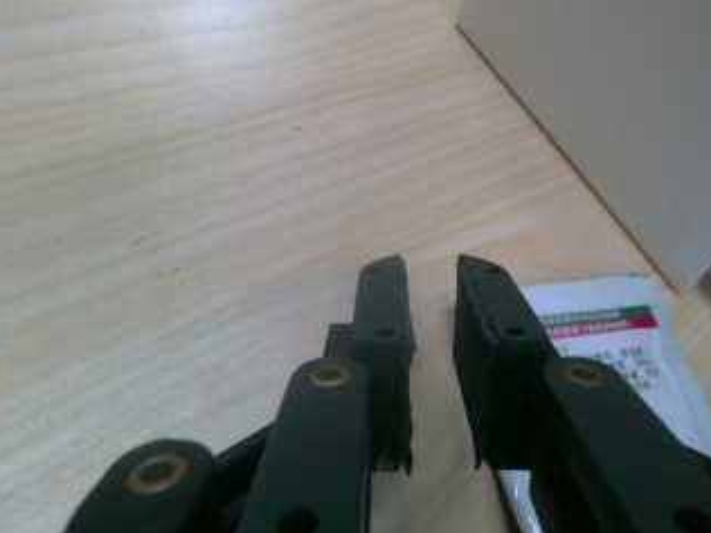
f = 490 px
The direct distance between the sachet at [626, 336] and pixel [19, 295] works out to 15 centimetres.
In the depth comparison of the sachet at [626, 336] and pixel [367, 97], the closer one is the sachet at [626, 336].
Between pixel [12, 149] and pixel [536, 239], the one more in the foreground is pixel [12, 149].
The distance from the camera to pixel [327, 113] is 15 centimetres.
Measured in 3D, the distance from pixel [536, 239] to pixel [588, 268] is 2 centimetres.
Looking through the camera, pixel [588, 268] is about 14 centimetres away.
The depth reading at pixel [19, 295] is 11 centimetres.
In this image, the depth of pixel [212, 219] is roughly 12 centimetres.
